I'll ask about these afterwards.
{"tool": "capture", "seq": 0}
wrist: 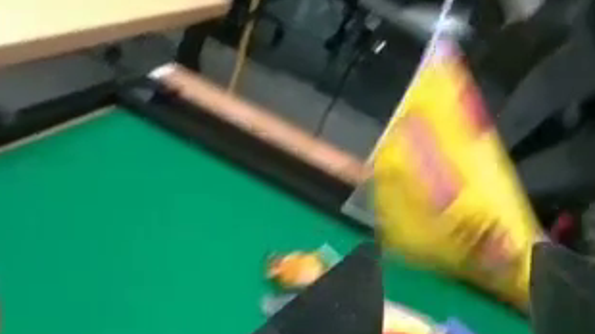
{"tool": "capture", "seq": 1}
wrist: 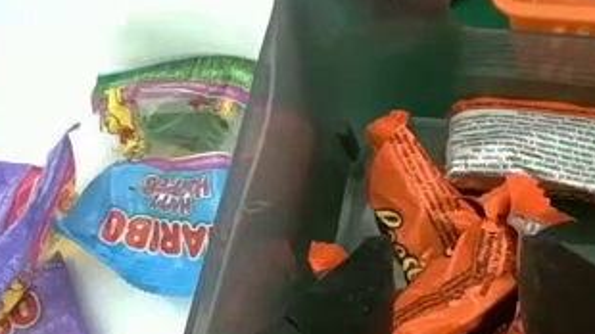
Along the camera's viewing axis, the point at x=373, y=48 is 7 inches out.
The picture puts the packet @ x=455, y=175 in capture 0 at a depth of 6 inches.
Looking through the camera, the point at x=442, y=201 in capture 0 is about 6 inches away.
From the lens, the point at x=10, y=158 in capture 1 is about 10 inches away.
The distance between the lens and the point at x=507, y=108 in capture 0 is 8 inches.
